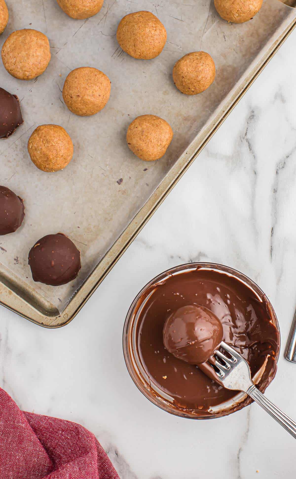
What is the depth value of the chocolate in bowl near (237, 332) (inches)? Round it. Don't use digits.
sixteen inches
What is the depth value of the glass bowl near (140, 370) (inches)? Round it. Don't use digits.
sixteen inches
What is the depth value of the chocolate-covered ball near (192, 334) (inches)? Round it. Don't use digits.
fifteen inches
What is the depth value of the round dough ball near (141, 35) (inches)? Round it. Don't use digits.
sixteen inches
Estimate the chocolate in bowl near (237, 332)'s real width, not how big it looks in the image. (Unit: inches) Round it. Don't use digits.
four inches
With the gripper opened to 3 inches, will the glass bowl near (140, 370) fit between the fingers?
no
